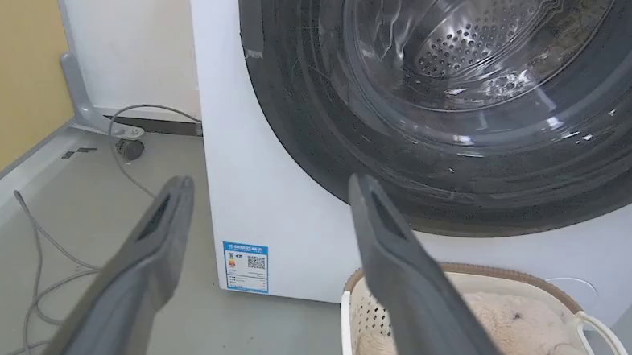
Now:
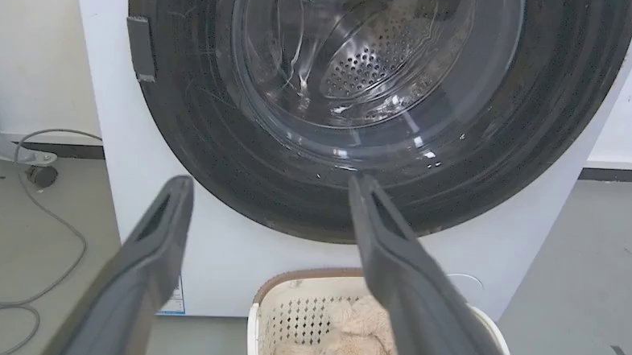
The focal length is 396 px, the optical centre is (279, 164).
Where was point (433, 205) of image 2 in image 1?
[555, 201]
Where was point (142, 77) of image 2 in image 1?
[251, 53]
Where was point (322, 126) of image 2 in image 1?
[429, 109]
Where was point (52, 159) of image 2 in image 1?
[140, 134]
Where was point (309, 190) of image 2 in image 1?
[414, 177]
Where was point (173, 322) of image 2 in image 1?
[256, 300]
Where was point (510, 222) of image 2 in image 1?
out of view
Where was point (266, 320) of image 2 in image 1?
[355, 309]
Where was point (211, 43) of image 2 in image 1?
[321, 16]
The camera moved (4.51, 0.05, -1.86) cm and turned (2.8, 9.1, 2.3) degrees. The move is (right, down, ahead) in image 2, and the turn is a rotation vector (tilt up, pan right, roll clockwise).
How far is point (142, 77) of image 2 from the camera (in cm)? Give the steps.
Same point in image 1: (251, 53)
Lens distortion: small
With the camera's turn undone = (251, 53) rotated by (-2.8, -9.1, -2.3) degrees = (183, 74)
Parallax in x = 183 − 142 = 41 px
Pixels from centre = 183 − 279 = -96 px
Depth = (focal length × move right − pixels from centre × move ahead) / parallax = (396 × 4.51 − (-96) × (-1.86)) / 41 = (1785.96 − 178.56) / 41 = 1607.4 / 41 = 39.2 cm
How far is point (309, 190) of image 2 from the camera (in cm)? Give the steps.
Same point in image 1: (414, 177)
Lens distortion: small
With the camera's turn undone = (414, 177) rotated by (-2.8, -9.1, -2.3) degrees = (348, 192)
Parallax in x = 348 − 309 = 39 px
Pixels from centre = 348 − 279 = 69 px
Depth = (focal length × move right − pixels from centre × move ahead) / parallax = (396 × 4.51 − 69 × (-1.86)) / 39 = (1785.96 − (-128.34)) / 39 = 1914.3 / 39 = 49.1 cm
